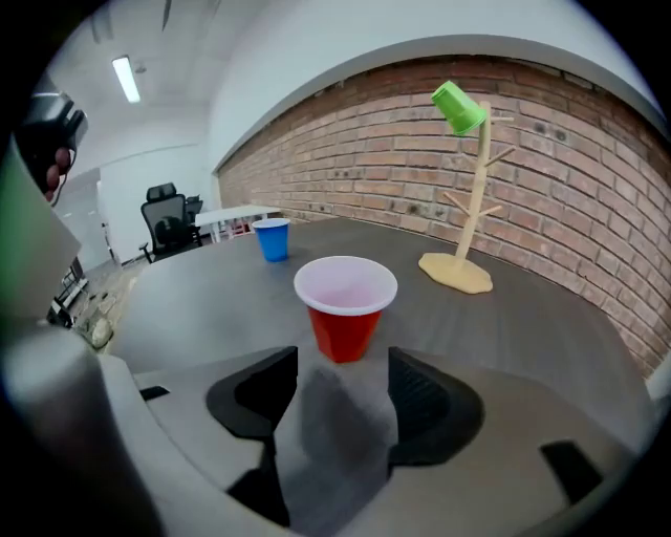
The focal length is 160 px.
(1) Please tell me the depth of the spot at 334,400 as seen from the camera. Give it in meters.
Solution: about 0.106 m
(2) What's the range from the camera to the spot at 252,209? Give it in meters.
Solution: about 1.235 m
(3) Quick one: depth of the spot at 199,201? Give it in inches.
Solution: about 91.8 in
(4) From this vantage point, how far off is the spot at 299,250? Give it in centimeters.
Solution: about 37.7 cm
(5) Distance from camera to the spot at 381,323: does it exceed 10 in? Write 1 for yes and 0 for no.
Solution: 0
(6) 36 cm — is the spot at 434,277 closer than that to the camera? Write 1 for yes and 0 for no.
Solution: 1
